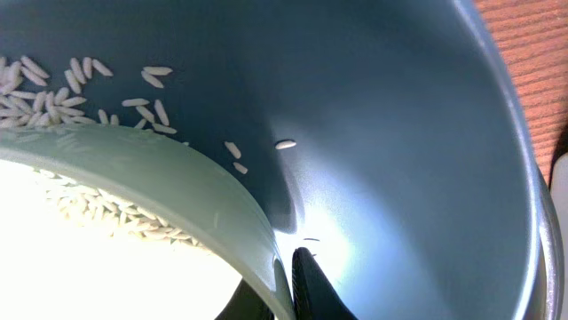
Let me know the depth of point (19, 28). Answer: 6.8 centimetres, roughly.
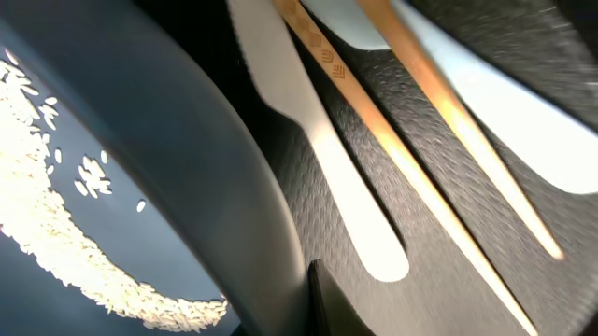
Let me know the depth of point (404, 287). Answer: 16.2 centimetres, roughly.
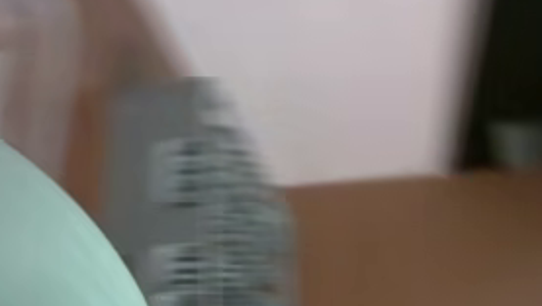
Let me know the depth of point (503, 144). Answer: 115.1 centimetres, roughly.
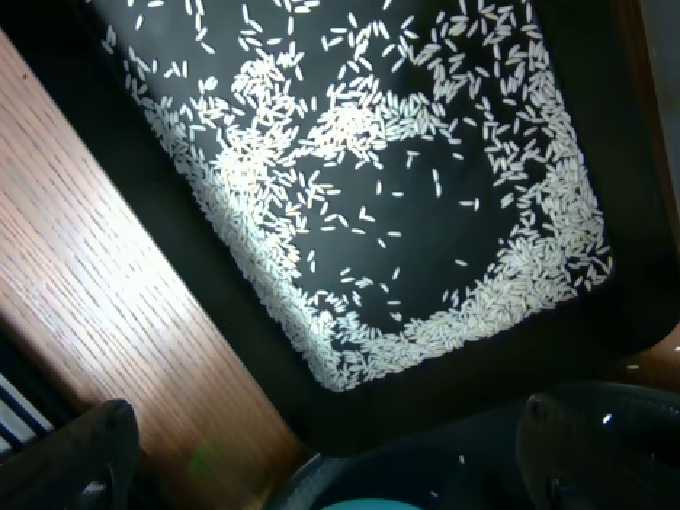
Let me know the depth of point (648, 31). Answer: 19.3 centimetres, roughly.
